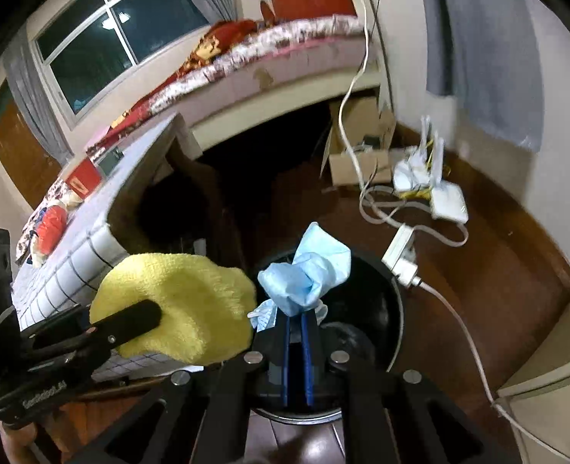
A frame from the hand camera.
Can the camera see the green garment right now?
No.
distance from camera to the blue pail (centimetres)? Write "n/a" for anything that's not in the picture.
n/a
Point to the bin, then give the depth in centimetres. Write "n/a" for anything that's not in the picture.
<389, 293>, 26.0 cm
What is the depth value of the spot at <279, 114> (centimetres)?
72.5 cm.
Compare the depth of the spot at <366, 130> and the spot at <308, 362>. Which is farther?
The spot at <366, 130>.
